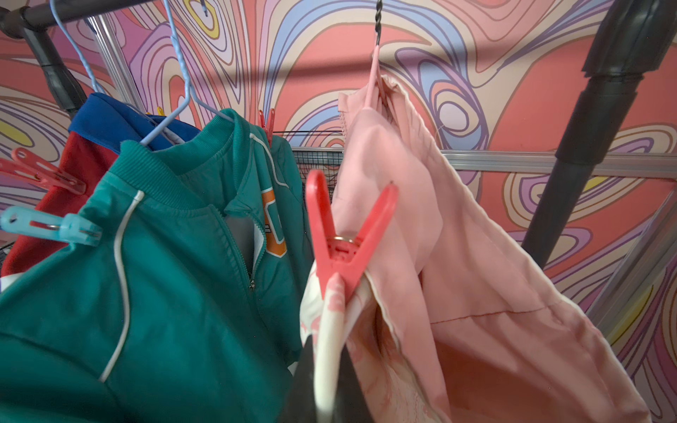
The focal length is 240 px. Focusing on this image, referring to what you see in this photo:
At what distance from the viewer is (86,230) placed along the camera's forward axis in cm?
17.7

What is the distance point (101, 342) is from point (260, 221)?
0.559ft

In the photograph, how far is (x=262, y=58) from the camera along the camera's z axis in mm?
543

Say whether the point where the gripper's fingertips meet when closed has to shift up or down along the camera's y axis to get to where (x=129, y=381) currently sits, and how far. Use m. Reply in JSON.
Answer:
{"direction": "down", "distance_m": 0.072}

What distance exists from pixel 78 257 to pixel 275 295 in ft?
0.766

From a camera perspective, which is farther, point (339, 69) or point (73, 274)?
point (339, 69)

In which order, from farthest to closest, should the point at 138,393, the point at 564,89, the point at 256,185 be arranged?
the point at 564,89 → the point at 256,185 → the point at 138,393

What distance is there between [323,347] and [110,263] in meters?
0.213

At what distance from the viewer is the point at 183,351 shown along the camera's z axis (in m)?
0.209

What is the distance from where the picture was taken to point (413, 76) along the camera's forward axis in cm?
46.9

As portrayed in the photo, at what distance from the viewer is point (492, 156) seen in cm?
48.0

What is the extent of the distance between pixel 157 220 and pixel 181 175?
0.062m

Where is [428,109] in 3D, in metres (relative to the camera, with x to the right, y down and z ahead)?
(0.209, -0.197, 0.489)

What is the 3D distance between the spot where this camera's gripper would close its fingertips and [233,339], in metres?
0.187

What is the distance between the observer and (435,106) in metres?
0.483

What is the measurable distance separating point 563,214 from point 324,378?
0.243 metres

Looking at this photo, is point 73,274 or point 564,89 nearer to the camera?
point 73,274

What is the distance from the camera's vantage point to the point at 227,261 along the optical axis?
275 millimetres

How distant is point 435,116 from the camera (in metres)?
0.491

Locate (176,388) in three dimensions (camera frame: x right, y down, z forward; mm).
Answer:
(-128, 141, 202)

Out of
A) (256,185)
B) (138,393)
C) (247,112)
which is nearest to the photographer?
(138,393)

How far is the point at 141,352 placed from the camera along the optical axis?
0.190 m

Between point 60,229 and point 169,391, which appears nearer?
point 60,229

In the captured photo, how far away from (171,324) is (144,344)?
0.069 feet

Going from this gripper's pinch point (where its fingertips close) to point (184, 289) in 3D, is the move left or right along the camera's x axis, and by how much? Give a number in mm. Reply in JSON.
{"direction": "left", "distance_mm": 133}

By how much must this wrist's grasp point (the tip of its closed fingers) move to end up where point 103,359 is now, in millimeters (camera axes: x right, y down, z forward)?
(-165, 51, 78)

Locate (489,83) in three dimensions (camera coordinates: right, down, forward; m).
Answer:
(0.301, -0.221, 0.437)
